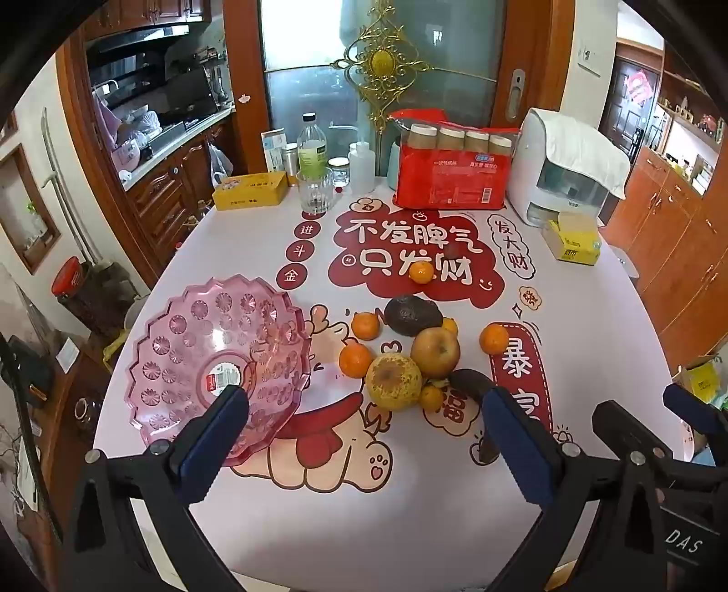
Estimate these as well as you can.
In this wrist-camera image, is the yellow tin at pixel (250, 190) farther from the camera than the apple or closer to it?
farther

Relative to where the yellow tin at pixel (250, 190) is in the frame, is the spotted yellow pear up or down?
down

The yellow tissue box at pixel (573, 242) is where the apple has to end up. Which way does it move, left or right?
right

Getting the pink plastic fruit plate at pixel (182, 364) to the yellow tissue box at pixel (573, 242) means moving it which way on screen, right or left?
right

